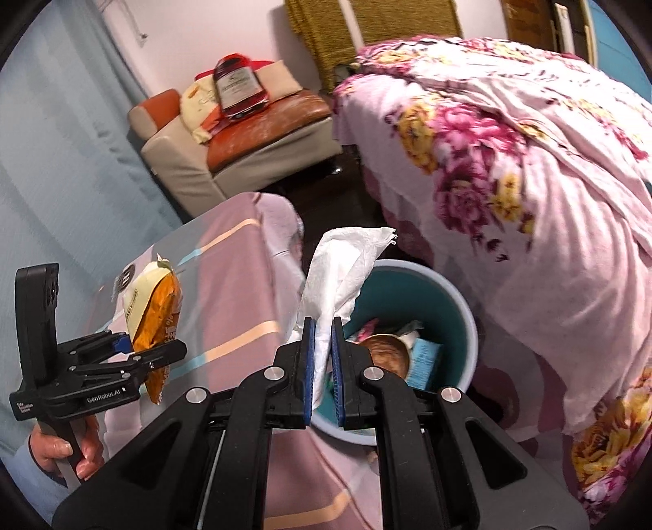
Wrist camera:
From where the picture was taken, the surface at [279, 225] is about 0.582 metres away.
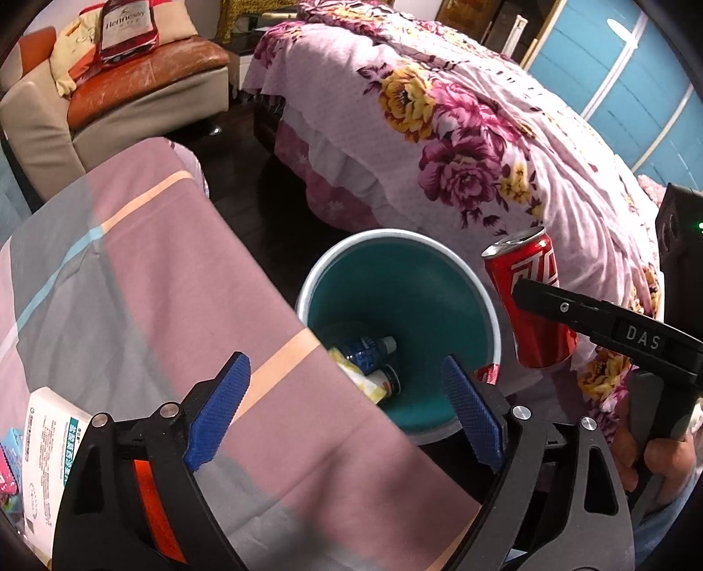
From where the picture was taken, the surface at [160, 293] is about 0.171 metres away.
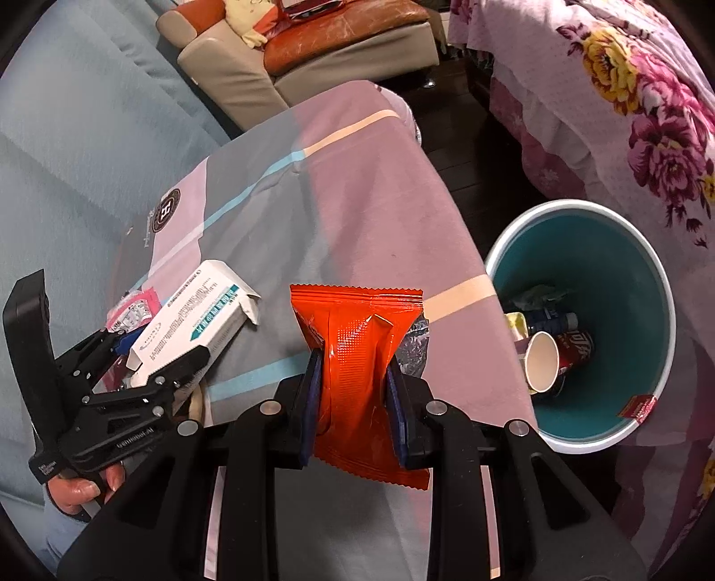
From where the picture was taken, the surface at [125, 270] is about 0.387 metres away.
